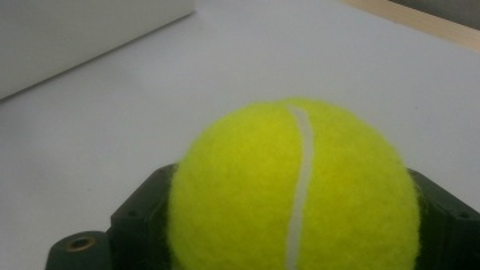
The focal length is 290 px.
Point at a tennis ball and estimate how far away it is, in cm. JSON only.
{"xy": [294, 222], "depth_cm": 5.8}
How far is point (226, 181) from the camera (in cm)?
6.2
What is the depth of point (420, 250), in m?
0.077
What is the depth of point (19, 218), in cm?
19.1
